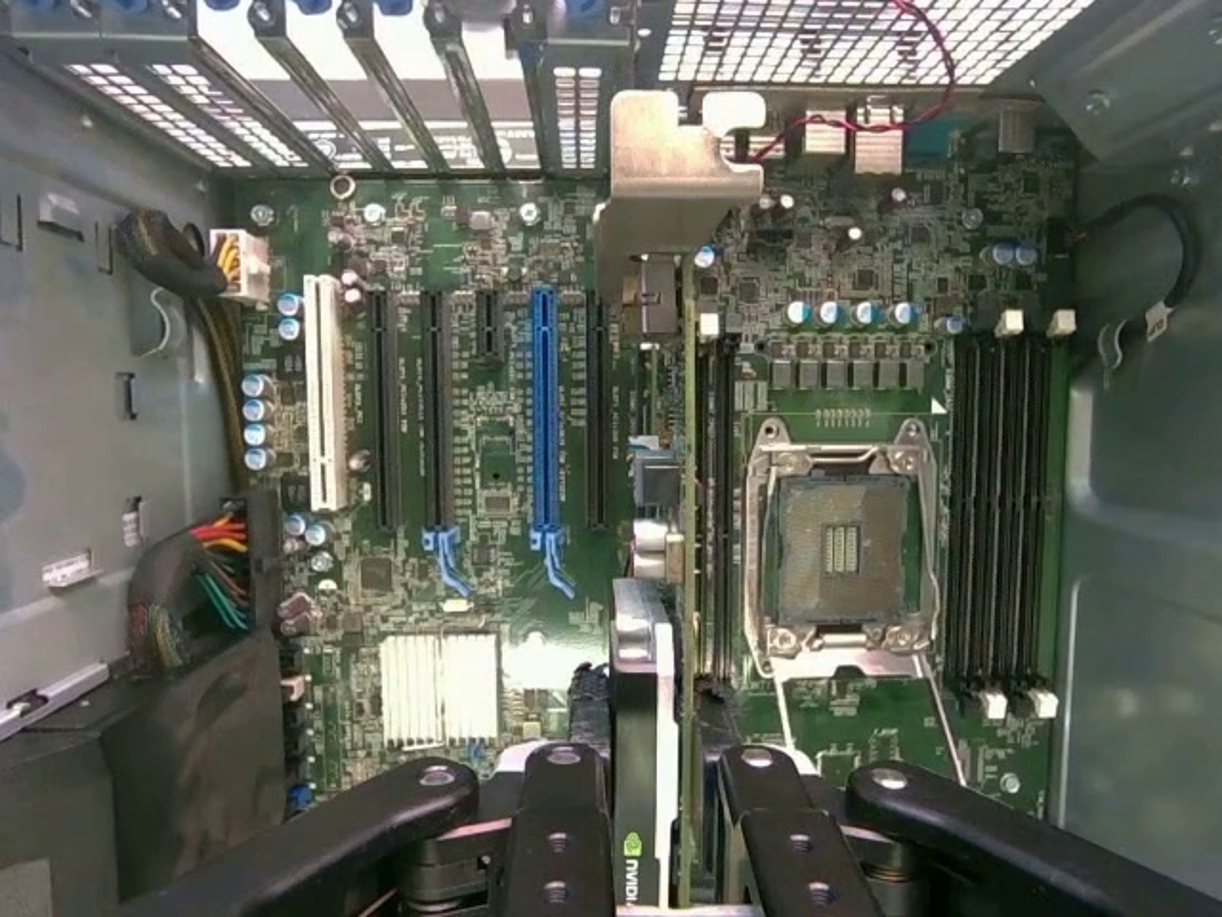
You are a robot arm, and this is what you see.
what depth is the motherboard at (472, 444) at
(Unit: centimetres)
about 28.9 cm

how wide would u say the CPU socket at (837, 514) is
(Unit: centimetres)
about 7.5 cm

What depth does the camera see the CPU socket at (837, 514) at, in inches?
about 11.6 in

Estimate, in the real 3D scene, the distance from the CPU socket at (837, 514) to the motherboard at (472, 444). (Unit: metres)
about 0.145 m

